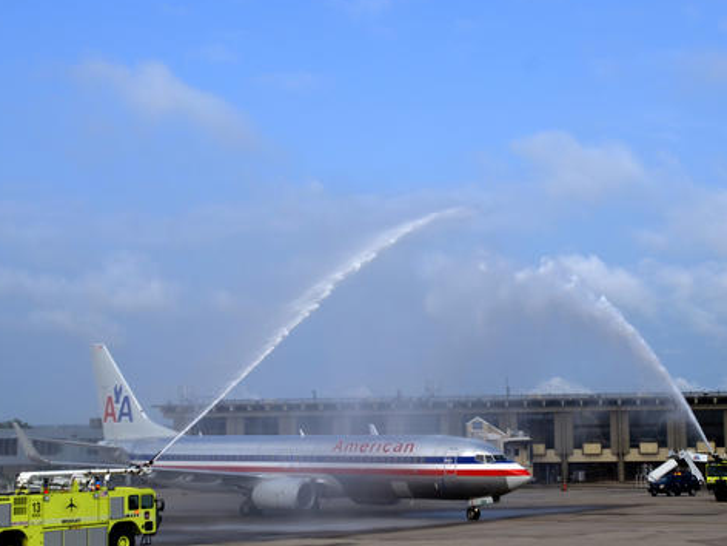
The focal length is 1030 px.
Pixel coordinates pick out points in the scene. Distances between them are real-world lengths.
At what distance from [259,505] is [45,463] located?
14.3m

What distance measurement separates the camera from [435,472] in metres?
51.3

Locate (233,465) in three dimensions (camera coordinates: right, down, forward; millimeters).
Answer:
(-7569, 11165, 59743)

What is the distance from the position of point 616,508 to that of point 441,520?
1332 cm

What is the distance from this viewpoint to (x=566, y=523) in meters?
45.7

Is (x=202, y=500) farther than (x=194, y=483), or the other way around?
(x=202, y=500)

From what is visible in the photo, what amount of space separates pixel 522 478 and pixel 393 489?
7.25 meters

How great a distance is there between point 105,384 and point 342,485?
21.9 metres

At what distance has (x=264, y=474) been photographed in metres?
58.3

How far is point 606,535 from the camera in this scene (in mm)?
38456

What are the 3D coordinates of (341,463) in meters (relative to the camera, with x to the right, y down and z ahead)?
(-1.20, 10.27, 55.39)

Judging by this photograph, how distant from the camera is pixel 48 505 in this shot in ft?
104

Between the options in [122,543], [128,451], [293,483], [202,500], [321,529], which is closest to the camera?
[122,543]

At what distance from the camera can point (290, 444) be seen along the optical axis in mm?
58373

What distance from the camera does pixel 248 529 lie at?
1854 inches

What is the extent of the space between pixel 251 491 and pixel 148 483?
10.4m

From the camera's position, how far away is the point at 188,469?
5947 cm

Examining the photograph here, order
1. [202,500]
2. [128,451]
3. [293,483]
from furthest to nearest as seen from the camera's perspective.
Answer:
[202,500] > [128,451] > [293,483]

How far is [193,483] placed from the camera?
5793cm

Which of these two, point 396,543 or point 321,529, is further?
point 321,529

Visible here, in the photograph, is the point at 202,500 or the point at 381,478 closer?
the point at 381,478

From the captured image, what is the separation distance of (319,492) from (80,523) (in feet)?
78.9

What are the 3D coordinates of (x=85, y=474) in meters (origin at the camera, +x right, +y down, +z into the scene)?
(-9.32, 6.75, 34.45)
